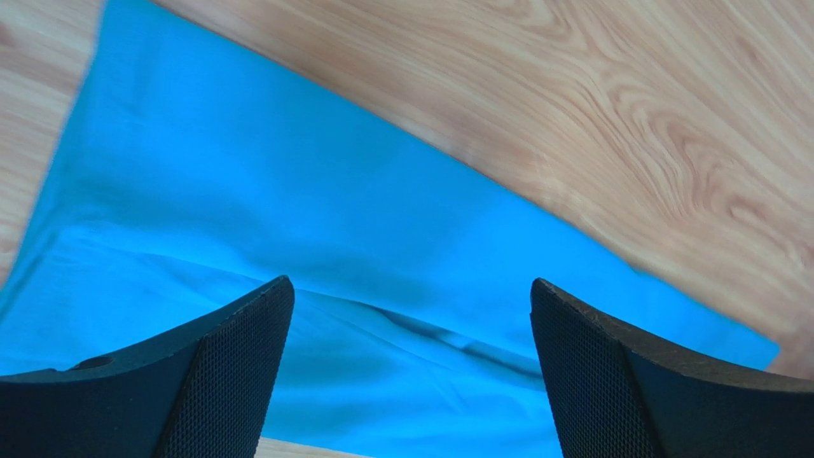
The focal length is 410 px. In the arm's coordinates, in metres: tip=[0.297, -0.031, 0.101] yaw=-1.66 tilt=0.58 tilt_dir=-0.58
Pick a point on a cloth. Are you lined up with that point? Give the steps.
Cloth: at (230, 182)
Spot straight below the gripper: (363, 208)
Error right in the picture ~ -0.067 m
Error up in the picture ~ 0.019 m
Picture right, in the arm's axes = (cos(yaw), sin(yaw)) = (cos(-1.66), sin(-1.66)) = (-0.089, -0.996)
Picture up, in the arm's axes = (-sin(yaw), cos(yaw)) = (0.996, -0.089)
Move = error right * picture right + error up * picture up = -0.067 * (-0.089, -0.996) + 0.019 * (0.996, -0.089) = (0.025, 0.065) m
Goal = tip + move = (0.297, -0.031) + (0.025, 0.065) = (0.322, 0.034) m
Length of the move = sqrt(0.025**2 + 0.065**2) = 0.070 m
Lined up (within 0.02 m)? 0.070 >= 0.02, so no
